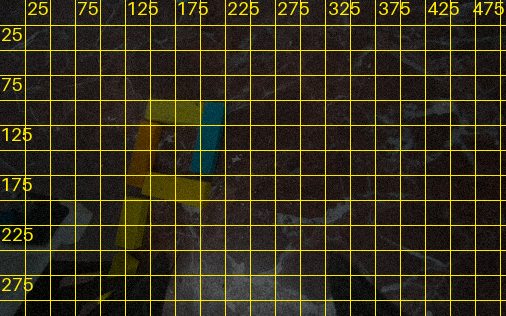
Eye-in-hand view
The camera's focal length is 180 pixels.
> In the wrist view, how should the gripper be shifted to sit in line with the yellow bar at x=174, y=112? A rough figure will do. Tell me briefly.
The offset is 10cm left and 3cm up.
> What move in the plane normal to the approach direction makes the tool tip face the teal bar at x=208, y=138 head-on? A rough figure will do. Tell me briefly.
I'd say 5cm left and 1cm up.
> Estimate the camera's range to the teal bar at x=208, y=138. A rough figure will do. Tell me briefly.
The camera is 23cm from the teal bar at x=208, y=138.
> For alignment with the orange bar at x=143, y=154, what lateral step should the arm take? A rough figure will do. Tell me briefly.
Estimate: 15cm left.
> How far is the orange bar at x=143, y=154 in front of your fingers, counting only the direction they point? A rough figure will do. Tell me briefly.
Around 16cm to go.
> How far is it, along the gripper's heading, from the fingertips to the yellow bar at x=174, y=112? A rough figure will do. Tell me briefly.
About 19cm, forward only.
